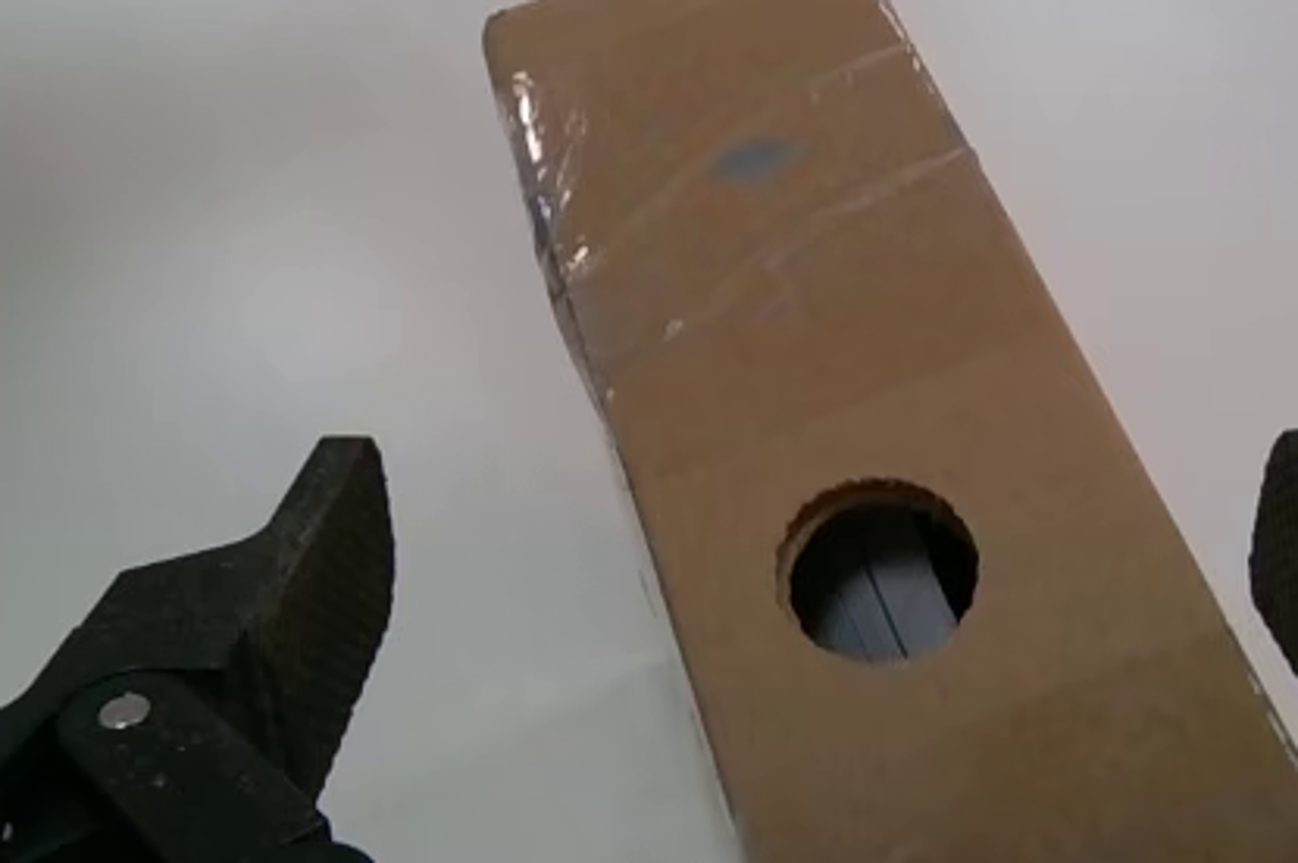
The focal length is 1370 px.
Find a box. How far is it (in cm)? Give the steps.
Position in the image: (880, 364)
Opposite edges: (661, 586), (1126, 440)
Size in pixels = √((1126 - 661)² + (586 - 440)²) = 487 px
Physical size ≈ 5.0 cm
Distance = focal length · physical size / size in pixels = 1370 · 5.0 / 487 = 14.1 cm
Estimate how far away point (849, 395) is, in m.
0.145
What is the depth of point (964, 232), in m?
0.153
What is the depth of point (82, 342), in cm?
45.7
